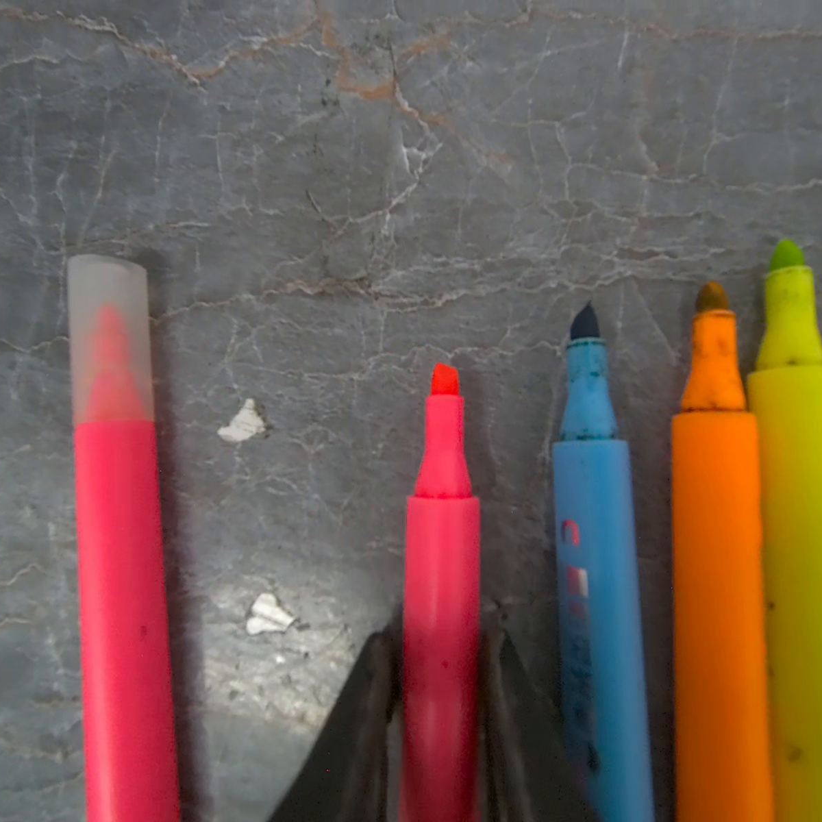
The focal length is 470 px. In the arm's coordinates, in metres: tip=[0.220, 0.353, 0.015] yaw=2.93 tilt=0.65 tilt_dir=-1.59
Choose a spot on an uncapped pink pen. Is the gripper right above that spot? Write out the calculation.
Uncapped pink pen: pixel (442, 542)
Spot straight below the gripper: (429, 660)
Gap right in the image ≈ 0.004 m
Gap up in the image ≈ 0.023 m
Image right, in the arm's axes = (cos(yaw), sin(yaw)) = (cos(2.93), sin(2.93)) = (-0.978, 0.210)
Image up, in the arm's axes = (-sin(yaw), cos(yaw)) = (-0.210, -0.978)
Move = gap right × image right + gap up × image up = 0.004 × (-0.978, 0.210) + 0.023 × (-0.210, -0.978) = (-0.009, -0.022) m
Target = tip + move = (0.220, 0.353) + (-0.009, -0.022) = (0.211, 0.331) m
Distance to move = √((-0.009)² + (-0.022)²) = 0.024 m
Lined up (within 0.02 m)? 0.024 ≥ 0.02, so no
